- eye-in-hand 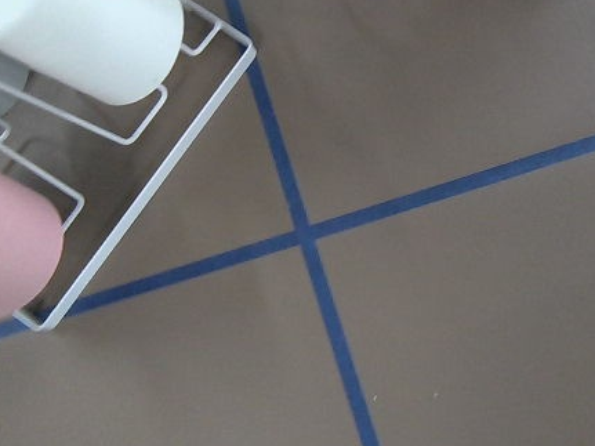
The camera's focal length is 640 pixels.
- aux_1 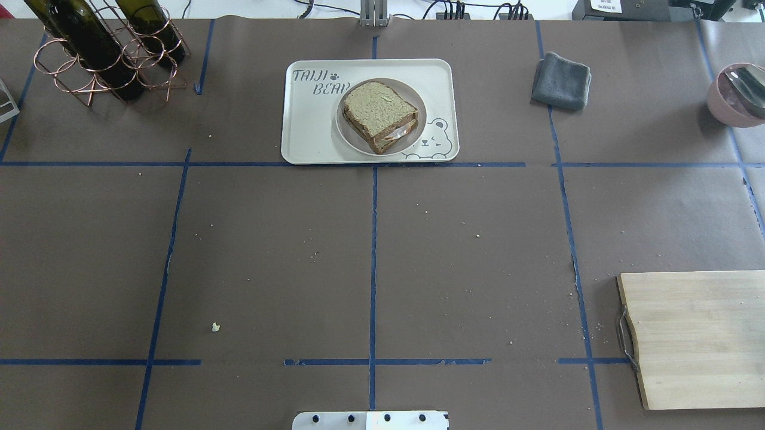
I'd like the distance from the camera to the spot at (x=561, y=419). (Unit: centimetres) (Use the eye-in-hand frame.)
36.2

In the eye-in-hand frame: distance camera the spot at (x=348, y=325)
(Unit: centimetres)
38.9

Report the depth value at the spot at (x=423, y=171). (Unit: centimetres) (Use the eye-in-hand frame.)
39.6

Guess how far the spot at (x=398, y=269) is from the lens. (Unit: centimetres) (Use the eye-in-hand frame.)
38.9

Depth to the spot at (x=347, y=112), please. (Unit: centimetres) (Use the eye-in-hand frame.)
41.0

